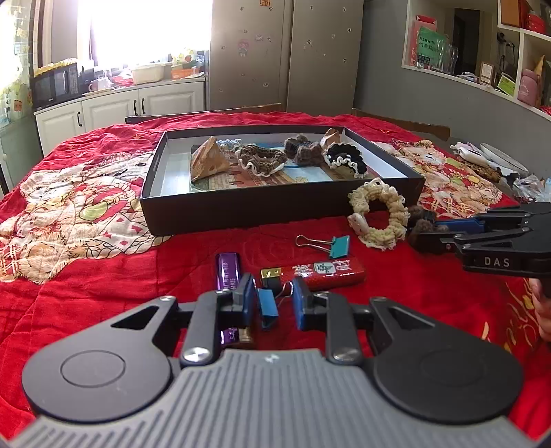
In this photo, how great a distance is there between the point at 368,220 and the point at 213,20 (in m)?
1.352

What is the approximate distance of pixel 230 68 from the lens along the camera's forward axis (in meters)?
1.214

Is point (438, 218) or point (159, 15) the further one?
point (159, 15)

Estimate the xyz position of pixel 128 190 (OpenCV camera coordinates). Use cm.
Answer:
(-18.6, -3.7, 29.3)

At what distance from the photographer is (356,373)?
53 millimetres

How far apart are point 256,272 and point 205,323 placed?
0.124 metres

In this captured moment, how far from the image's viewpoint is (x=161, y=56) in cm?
159.8

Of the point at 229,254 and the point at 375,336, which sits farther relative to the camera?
the point at 229,254

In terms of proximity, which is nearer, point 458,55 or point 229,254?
point 229,254

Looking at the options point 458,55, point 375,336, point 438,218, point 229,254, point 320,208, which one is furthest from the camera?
point 458,55

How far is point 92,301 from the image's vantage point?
0.156 metres

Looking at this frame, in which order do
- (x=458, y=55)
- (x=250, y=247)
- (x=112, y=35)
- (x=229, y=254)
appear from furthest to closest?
(x=112, y=35) > (x=458, y=55) > (x=250, y=247) > (x=229, y=254)

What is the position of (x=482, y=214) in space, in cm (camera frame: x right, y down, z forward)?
(20.9, -0.4, 19.2)

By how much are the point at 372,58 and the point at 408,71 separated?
330 millimetres

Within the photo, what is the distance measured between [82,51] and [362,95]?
223.5 centimetres

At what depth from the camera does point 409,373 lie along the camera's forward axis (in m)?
0.048

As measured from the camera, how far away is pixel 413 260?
219mm

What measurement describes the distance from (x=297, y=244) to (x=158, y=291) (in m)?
0.126

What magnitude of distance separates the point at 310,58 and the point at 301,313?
5.090 feet

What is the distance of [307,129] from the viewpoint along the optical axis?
43.2cm

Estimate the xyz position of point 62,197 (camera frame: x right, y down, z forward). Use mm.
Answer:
(-297, -30, 270)

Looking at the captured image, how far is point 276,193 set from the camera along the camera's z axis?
233mm

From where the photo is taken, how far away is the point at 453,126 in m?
0.919
